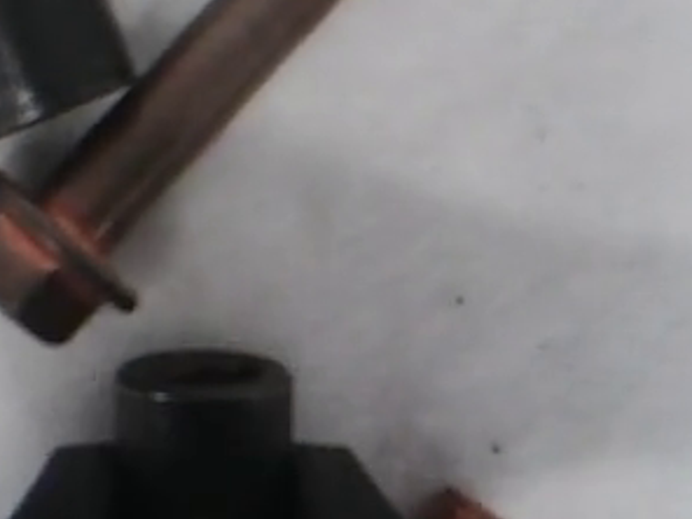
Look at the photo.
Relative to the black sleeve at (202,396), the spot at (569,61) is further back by 22 mm.
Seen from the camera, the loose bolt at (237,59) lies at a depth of 111 mm.
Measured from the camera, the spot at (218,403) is 103 mm away.
